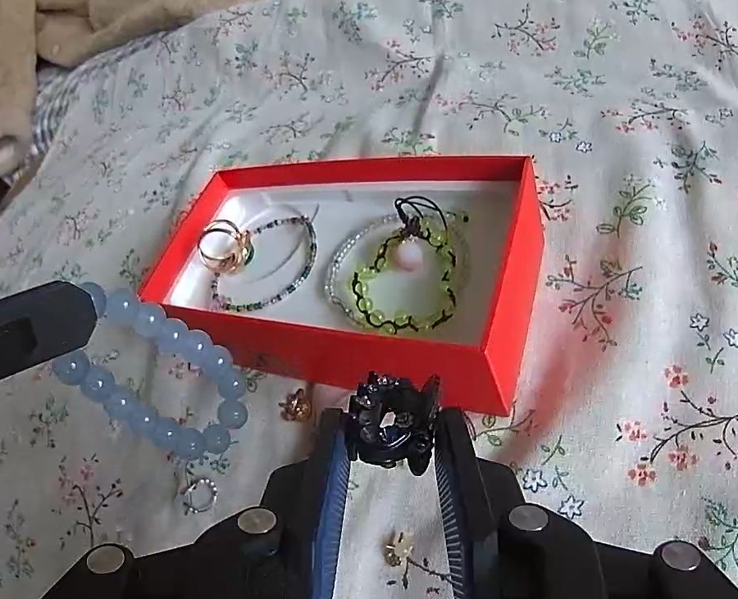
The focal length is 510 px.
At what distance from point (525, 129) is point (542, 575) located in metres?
0.277

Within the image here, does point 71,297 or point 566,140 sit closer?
point 71,297

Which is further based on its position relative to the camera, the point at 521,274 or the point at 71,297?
the point at 521,274

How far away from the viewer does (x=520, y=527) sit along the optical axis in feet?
0.236

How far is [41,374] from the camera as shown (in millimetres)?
309

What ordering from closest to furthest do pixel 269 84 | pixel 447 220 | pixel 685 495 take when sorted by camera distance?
1. pixel 685 495
2. pixel 447 220
3. pixel 269 84

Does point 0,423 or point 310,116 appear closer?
point 0,423

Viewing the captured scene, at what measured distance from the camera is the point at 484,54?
376 millimetres

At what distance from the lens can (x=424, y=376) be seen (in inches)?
7.22

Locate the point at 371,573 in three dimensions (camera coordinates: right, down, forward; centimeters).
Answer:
(0.0, 10.6, 17.5)

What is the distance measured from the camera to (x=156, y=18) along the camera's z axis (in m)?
0.548

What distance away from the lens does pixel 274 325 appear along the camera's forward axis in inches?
7.67

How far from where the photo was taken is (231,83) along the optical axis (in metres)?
0.487

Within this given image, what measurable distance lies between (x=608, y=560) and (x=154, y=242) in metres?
0.355

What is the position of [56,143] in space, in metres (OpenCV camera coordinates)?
(-0.470, -0.229, 0.622)

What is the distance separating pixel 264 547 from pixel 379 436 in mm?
42

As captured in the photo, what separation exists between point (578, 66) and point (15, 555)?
52.0cm

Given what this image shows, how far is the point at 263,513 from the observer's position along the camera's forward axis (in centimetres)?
7.8

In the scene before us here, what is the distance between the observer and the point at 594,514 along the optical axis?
0.531 feet

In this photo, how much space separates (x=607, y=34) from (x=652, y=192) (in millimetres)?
194

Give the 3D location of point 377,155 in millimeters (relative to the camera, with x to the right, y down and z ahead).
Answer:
(5, -92, 311)

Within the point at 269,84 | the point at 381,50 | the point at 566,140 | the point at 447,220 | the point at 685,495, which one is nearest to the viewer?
the point at 685,495

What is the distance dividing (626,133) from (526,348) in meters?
0.151
